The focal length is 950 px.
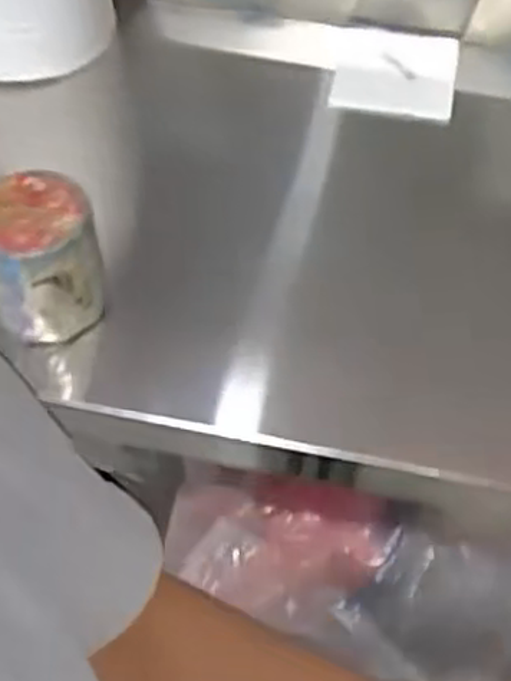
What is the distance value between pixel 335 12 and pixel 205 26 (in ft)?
0.424

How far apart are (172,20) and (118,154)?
214mm

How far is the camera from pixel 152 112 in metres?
0.866

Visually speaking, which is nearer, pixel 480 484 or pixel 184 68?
pixel 480 484

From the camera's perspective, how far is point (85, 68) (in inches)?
35.11

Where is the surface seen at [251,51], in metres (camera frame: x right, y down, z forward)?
(-0.002, -0.289, 0.992)

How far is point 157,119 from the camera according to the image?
0.863 meters

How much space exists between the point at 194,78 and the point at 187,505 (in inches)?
18.04

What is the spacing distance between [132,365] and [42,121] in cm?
27.7

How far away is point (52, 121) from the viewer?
0.900m

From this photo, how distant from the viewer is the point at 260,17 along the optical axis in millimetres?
985

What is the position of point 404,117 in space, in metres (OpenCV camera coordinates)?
(0.136, -0.200, 0.876)

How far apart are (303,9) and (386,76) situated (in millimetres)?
134

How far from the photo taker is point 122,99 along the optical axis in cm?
87.5

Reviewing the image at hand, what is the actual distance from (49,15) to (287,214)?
0.269 metres

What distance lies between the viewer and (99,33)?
0.888 meters

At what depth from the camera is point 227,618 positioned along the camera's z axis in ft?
1.556

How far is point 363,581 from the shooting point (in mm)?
981

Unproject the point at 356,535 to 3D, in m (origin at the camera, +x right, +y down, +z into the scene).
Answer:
(0.109, 0.209, 1.000)
